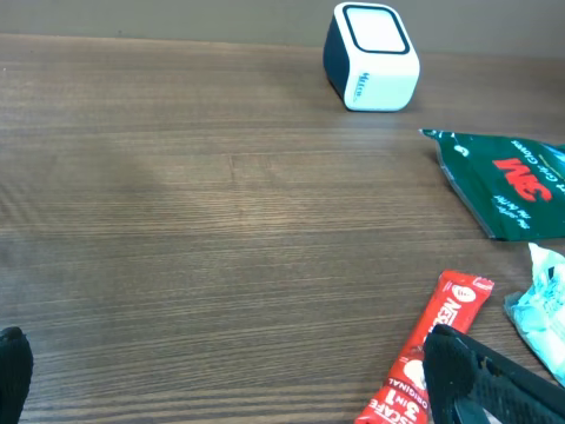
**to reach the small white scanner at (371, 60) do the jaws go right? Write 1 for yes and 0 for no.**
1

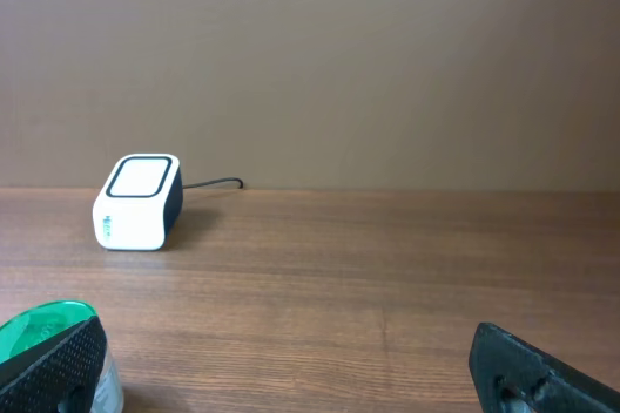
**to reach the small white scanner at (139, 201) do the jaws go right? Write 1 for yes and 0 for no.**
0

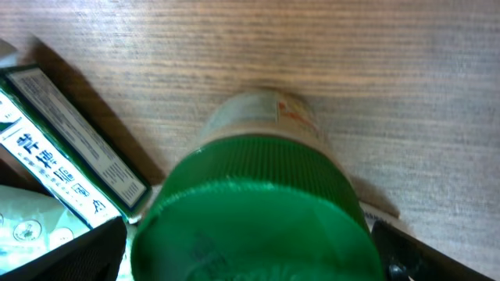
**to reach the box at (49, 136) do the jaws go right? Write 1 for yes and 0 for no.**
0

